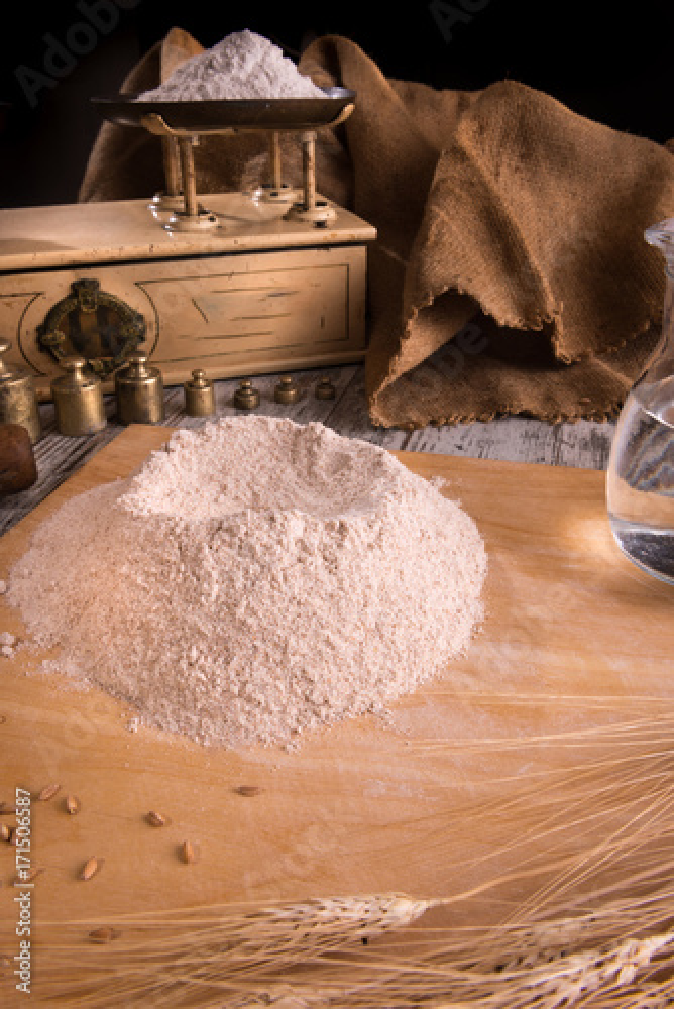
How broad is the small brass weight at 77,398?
1.3 in
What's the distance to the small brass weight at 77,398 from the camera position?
37.8 in
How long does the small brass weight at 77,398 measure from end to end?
2.1 in
